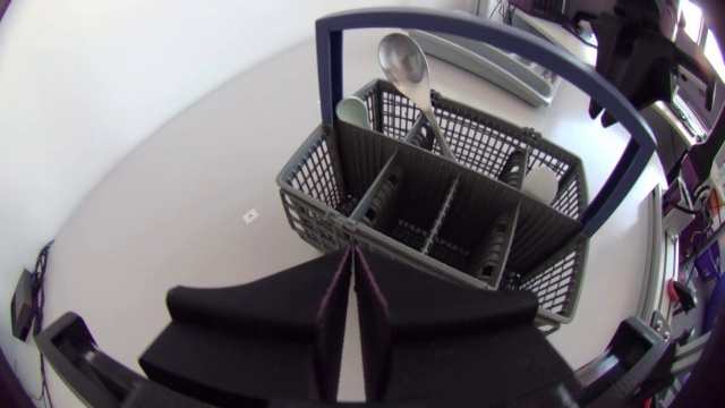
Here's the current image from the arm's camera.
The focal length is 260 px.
The z-distance from the camera to the smaller spoon located at (352,110) is 21.7 cm.
The estimated depth of the spot at pixel (377,96) from the camera is 25.5 cm.
For the spot at pixel (253,59) versus the spot at pixel (315,94), closer to the camera is the spot at pixel (315,94).
The photo places the spot at pixel (389,93) at a depth of 25.2 cm.
The spot at pixel (196,141) is at a depth of 40.3 cm.
